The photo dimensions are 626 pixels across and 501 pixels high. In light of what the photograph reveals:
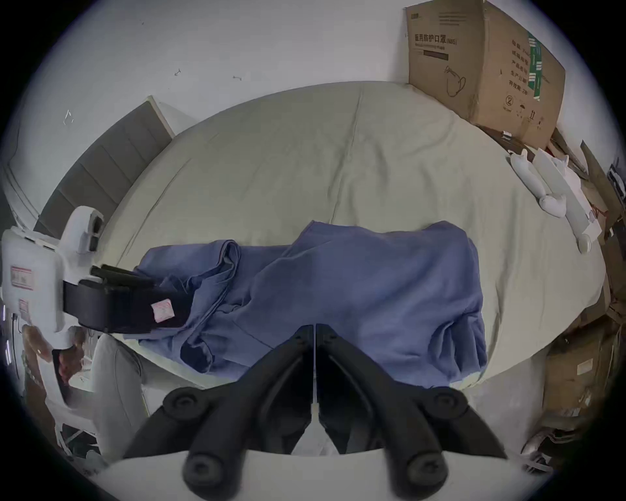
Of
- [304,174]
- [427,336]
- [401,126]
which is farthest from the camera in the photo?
[401,126]

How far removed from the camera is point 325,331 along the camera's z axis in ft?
0.30

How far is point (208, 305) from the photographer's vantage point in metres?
0.18

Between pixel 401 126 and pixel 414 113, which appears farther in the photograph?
pixel 414 113

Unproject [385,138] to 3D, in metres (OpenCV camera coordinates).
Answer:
(0.145, -0.226, 0.309)

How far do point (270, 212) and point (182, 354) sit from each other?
211mm

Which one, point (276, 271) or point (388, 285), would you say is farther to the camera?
point (276, 271)

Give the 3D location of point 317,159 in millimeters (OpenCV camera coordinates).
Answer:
(8, -158, 298)

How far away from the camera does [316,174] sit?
10.91 inches

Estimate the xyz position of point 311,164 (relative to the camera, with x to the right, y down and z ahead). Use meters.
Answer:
(-0.003, -0.147, 0.294)

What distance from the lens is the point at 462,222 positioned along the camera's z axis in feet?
0.63

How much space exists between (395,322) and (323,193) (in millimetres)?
192

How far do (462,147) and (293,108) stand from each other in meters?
0.51

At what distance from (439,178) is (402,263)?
0.669 feet

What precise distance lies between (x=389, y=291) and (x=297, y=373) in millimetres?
95

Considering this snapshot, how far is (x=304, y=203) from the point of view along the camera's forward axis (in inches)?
9.81

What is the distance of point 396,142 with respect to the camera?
297 mm

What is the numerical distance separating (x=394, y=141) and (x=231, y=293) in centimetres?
37.6

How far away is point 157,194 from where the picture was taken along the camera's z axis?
0.40 meters

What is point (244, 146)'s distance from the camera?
0.39m

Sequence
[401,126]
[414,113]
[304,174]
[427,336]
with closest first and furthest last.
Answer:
[427,336] → [304,174] → [401,126] → [414,113]

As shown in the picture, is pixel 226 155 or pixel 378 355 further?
pixel 226 155

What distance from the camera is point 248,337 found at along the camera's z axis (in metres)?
0.16
